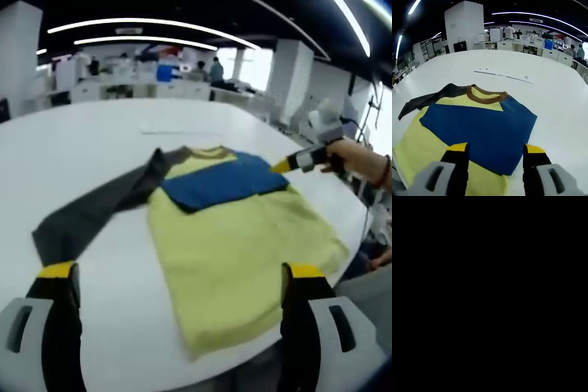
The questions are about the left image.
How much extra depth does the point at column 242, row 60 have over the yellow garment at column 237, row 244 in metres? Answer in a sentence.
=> Seen from the camera, the point at column 242, row 60 lies further off than the yellow garment at column 237, row 244 by about 4.38 m.
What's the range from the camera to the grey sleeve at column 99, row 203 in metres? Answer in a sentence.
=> The depth of the grey sleeve at column 99, row 203 is 0.24 m.
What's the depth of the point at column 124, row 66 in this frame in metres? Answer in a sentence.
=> From where the picture was taken, the point at column 124, row 66 is about 1.62 m away.
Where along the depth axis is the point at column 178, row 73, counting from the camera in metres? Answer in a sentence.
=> The point at column 178, row 73 is at a depth of 4.36 m.
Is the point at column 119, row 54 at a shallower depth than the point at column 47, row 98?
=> no
